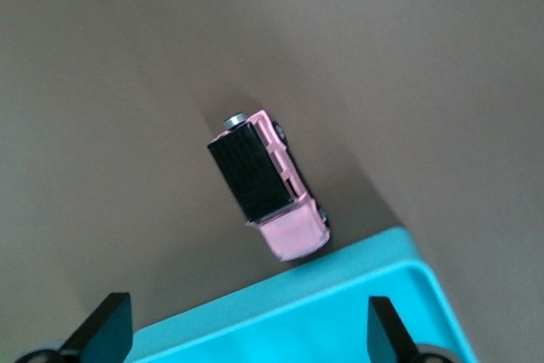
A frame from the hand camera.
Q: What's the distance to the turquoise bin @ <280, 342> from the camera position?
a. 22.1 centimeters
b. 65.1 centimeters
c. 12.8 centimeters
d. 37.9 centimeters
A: d
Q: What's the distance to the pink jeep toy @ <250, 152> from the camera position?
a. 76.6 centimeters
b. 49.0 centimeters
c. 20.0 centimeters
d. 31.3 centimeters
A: d
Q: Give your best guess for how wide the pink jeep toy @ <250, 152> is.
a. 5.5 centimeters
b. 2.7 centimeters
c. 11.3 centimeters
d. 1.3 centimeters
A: a
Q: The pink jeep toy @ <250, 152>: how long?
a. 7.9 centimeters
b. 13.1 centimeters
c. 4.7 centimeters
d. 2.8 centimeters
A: b
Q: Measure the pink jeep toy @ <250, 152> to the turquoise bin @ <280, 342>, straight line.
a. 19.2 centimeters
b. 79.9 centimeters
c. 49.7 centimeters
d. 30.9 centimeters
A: a
